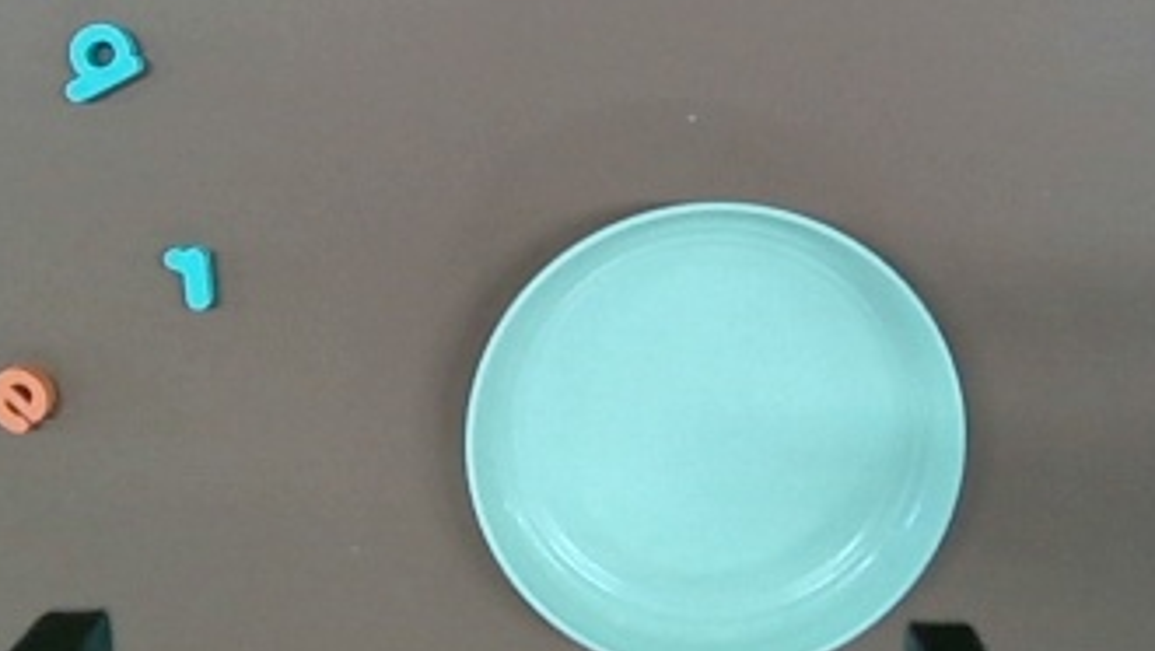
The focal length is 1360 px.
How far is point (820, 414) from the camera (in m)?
0.556
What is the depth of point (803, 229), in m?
0.529
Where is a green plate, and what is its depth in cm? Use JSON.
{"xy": [715, 400], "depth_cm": 55.6}
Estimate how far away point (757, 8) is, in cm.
53.7
